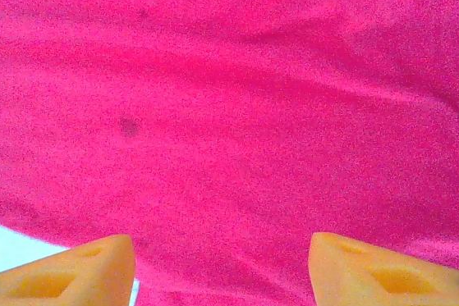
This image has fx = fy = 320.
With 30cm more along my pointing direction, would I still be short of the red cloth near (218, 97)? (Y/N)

N

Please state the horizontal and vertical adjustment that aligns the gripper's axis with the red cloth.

0.1cm to the left; 0.2cm up

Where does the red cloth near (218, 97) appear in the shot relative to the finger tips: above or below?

above

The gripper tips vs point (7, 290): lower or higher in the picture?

higher

